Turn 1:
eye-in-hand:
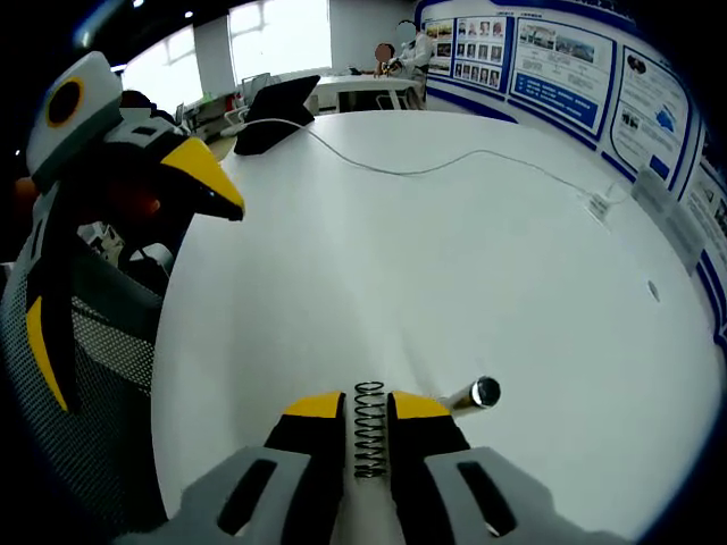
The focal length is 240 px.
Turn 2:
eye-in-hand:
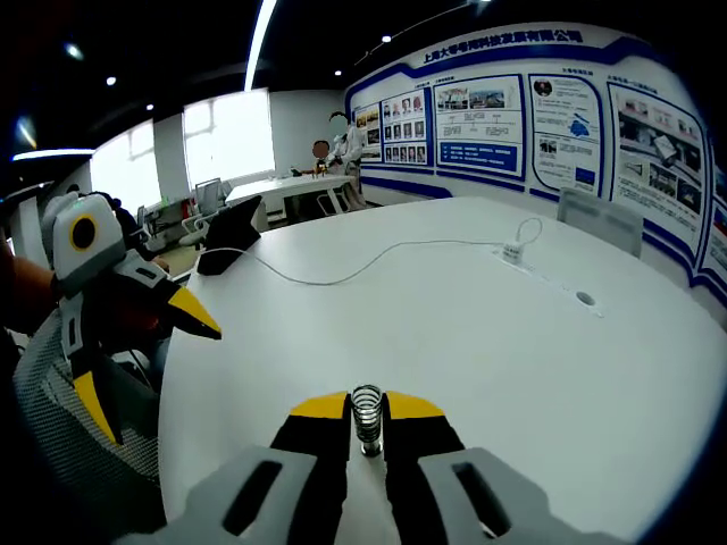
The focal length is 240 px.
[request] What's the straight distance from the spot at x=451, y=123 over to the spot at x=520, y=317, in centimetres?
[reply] Approx. 274.2 centimetres.
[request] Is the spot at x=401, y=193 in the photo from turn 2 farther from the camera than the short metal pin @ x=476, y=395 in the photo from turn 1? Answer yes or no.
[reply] Yes.
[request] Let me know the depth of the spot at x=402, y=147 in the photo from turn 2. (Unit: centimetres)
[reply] Approx. 305.8 centimetres.
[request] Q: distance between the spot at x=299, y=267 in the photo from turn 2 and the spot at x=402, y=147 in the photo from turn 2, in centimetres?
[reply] Approx. 330.9 centimetres.
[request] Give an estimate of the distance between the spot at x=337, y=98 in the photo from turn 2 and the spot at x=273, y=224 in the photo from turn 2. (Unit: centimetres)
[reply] Approx. 289.9 centimetres.
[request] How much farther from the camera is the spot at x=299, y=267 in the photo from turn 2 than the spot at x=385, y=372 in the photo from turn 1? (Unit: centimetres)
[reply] 29.4 centimetres.
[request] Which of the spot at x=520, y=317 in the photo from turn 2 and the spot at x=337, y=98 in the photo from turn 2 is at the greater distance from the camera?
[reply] The spot at x=337, y=98 in the photo from turn 2.
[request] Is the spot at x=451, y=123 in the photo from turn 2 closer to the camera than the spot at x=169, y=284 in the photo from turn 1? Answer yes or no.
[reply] No.
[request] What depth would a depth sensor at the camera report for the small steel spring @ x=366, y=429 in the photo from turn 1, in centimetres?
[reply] Approx. 10.8 centimetres.
